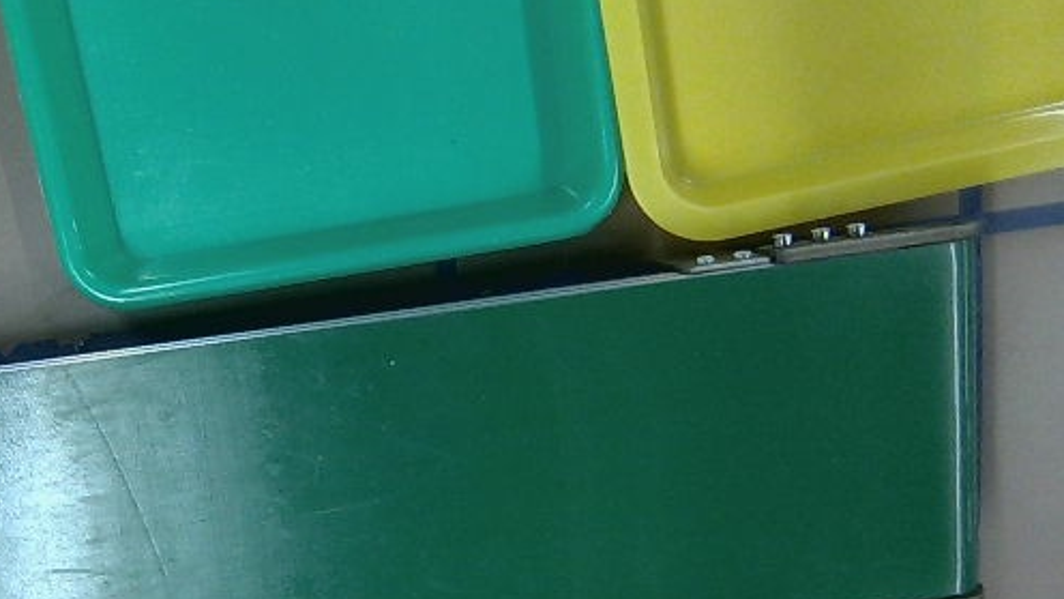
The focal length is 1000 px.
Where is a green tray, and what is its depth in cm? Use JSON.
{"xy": [269, 104], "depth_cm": 44.8}
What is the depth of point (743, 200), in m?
0.424
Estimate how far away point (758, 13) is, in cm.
43.1
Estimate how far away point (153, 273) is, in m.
0.457
